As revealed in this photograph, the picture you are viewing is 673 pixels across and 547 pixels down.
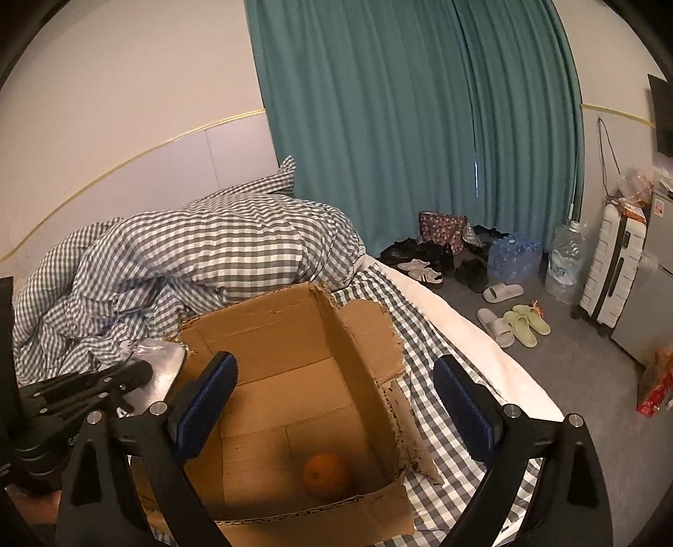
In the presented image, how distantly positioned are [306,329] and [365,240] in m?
1.446

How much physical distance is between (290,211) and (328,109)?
1.180 m

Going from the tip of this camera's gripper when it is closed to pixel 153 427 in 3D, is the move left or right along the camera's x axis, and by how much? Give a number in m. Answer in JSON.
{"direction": "left", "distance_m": 0.061}

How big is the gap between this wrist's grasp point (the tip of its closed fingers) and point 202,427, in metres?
0.075

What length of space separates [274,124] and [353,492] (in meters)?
1.498

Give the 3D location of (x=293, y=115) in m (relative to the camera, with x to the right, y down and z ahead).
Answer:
(-0.243, -0.929, 1.225)

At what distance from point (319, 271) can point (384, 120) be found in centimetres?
145.4

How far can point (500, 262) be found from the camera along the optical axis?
139.1 cm

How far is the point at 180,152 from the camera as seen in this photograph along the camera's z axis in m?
1.053

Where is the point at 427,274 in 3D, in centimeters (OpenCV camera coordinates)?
(56.0, -5.2, 155.2)

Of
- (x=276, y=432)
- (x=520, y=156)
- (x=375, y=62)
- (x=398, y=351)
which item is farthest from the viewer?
(x=520, y=156)

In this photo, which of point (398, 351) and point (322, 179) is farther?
point (322, 179)

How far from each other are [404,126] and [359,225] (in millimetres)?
768

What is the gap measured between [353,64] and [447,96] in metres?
0.754

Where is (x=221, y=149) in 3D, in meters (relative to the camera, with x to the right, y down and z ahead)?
(-0.599, -0.692, 1.134)

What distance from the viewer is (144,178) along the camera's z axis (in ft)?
3.368

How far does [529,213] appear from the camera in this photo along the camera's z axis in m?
1.556

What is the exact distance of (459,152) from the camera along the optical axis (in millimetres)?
1675

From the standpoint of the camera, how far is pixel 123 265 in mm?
422

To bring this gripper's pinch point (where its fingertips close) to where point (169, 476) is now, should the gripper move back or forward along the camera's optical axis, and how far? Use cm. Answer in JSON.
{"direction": "back", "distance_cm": 8.6}

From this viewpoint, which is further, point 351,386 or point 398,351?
point 351,386

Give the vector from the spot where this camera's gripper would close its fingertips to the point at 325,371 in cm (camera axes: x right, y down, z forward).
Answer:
(-2.0, 10.7, 27.5)

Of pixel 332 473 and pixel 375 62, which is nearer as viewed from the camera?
pixel 332 473

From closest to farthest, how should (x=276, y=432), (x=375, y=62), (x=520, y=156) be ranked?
(x=276, y=432), (x=375, y=62), (x=520, y=156)

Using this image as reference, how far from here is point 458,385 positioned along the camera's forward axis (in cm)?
9.1

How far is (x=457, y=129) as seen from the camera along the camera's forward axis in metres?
1.579

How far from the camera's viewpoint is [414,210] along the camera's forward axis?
1.857m
